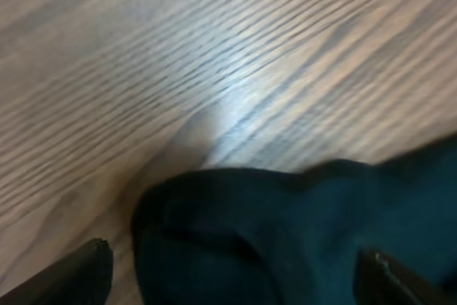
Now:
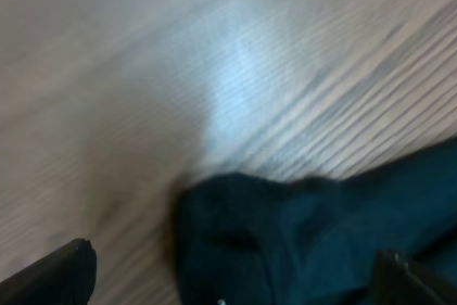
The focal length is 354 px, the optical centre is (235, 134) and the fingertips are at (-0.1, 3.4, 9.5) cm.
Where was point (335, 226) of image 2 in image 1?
[367, 226]
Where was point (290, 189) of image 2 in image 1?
[305, 179]
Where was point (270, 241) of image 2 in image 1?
[276, 251]
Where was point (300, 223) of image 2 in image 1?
[320, 222]
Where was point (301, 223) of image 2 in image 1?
[322, 222]
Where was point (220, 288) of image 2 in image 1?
out of view
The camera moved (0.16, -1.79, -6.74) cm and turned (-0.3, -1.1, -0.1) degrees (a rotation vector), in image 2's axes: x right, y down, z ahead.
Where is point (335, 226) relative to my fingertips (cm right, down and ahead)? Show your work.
Same point in image 1: (367, 226)
Lens distortion: small
Without the rotation = (367, 226) rotated by (0.3, 1.1, 0.1) degrees = (374, 225)
Parallax in x = 374 - 335 = 39 px
Pixels from centre = 374 - 235 = 139 px
Depth = (focal length · move right - pixels from centre · move ahead) / parallax = (354 · 0.16 - 139 · (-6.74)) / 39 = (56.64 - (-936.86)) / 39 = 993.5 / 39 = 25.5 cm
Right of the camera = (x - centre x) · depth / focal length = (335 - 235) · 25.5 / 354 = 7.2 cm
Down from the camera = (y - centre y) · depth / focal length = (226 - 134) · 25.5 / 354 = 6.6 cm
Offset = (right, down, depth) - fingertips = (7.2, 6.6, 25.5) - (-0.1, 3.4, 9.5) = (7.3, 3.2, 16.0) cm
Is that point where the fingertips would close? no
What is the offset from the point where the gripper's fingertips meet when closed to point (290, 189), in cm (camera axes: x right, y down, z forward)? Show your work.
Same point in image 1: (305, 179)
Lens distortion: small
Without the rotation = (305, 179) rotated by (0.3, 1.1, 0.1) degrees = (312, 177)
Parallax in x = 312 - 290 = 22 px
Pixels from centre = 312 - 235 = 77 px
Depth = (focal length · move right - pixels from centre · move ahead) / parallax = (354 · 0.16 - 77 · (-6.74)) / 22 = (56.64 - (-518.98)) / 22 = 575.62 / 22 = 26.2 cm
Right of the camera = (x - centre x) · depth / focal length = (290 - 235) · 26.2 / 354 = 4.1 cm
Down from the camera = (y - centre y) · depth / focal length = (189 - 134) · 26.2 / 354 = 4.1 cm
Offset = (right, down, depth) - fingertips = (4.1, 4.1, 26.2) - (-0.1, 3.4, 9.5) = (4.2, 0.7, 16.7) cm
Is that point where the fingertips would close? no
